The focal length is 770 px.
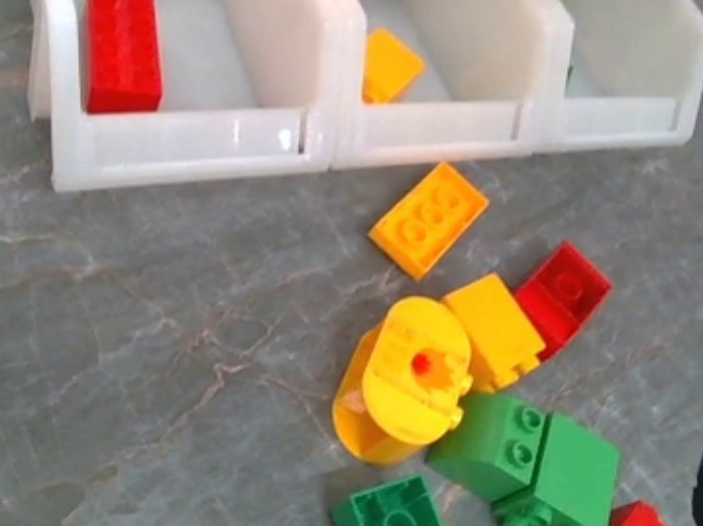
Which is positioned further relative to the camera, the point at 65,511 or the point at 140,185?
the point at 140,185

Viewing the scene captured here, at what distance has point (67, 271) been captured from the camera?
0.301 metres

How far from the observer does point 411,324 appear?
0.313 metres

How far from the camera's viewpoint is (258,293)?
1.084ft

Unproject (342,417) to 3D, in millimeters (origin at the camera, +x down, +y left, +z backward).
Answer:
(60, 4, -310)

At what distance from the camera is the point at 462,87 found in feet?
1.414

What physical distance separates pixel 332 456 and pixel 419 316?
64 millimetres

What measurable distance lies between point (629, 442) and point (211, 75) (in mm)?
265

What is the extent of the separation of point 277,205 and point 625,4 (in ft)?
0.882

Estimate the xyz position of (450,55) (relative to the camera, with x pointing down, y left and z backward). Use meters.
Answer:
(-0.118, -0.056, -0.436)

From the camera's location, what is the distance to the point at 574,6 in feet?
1.668

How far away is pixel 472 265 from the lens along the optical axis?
0.386 meters

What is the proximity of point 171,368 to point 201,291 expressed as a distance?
36 millimetres

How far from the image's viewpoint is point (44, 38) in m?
0.275

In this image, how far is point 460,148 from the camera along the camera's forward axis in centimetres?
37.6

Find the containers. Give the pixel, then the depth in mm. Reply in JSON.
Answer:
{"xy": [273, 136], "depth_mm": 326}

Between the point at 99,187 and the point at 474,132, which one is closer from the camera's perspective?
the point at 99,187

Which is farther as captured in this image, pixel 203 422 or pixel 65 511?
pixel 203 422
